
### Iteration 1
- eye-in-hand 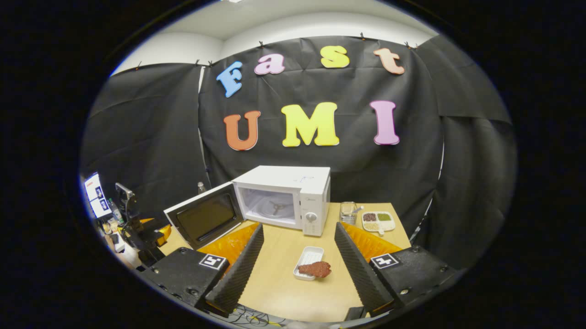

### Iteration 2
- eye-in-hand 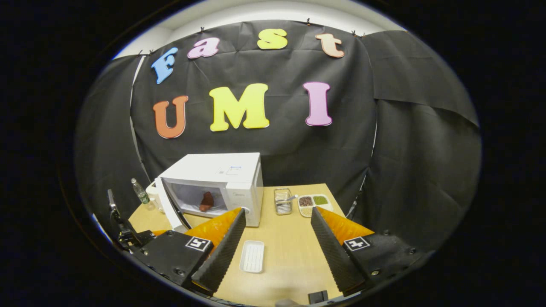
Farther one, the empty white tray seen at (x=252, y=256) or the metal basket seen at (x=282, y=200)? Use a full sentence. Of the empty white tray seen at (x=252, y=256) and the metal basket seen at (x=282, y=200), the one with the larger depth is the metal basket.
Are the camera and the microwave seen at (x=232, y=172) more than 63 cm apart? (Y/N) N
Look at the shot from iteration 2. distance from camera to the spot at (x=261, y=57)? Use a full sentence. Relative to the camera, the spot at (x=261, y=57) sits at a depth of 62.6 cm.
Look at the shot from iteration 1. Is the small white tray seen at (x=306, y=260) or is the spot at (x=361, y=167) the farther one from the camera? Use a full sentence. Measured from the camera, the farther of the small white tray seen at (x=306, y=260) and the spot at (x=361, y=167) is the spot at (x=361, y=167).
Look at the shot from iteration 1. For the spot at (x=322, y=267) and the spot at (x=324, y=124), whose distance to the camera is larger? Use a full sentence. Between the spot at (x=322, y=267) and the spot at (x=324, y=124), the one lying at greater depth is the spot at (x=324, y=124).
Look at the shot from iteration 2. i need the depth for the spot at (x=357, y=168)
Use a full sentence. The distance from the camera to the spot at (x=357, y=168) is 87.5 cm.
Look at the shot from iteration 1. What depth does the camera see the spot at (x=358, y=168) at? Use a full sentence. The spot at (x=358, y=168) lies at roughly 84.2 cm from the camera.
